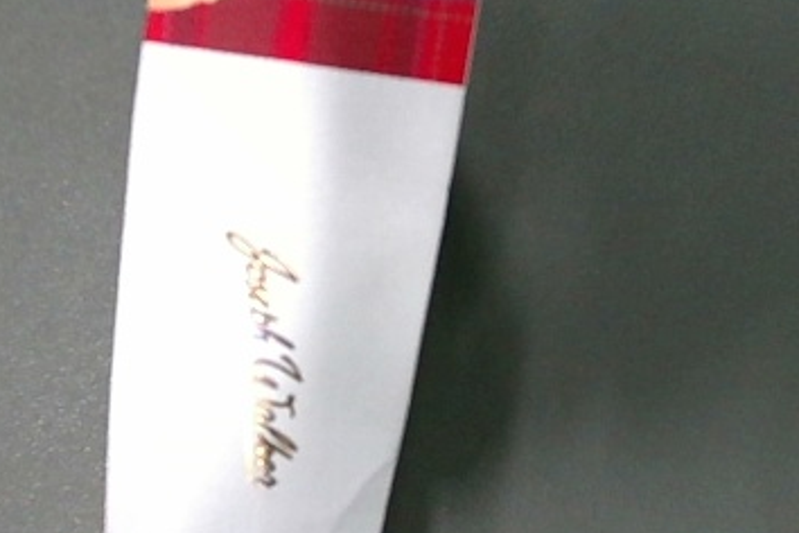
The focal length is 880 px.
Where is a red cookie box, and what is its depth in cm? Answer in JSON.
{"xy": [287, 333], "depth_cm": 10.3}
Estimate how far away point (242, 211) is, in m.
0.102
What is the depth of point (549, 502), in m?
0.193
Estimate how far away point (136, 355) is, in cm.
10.6
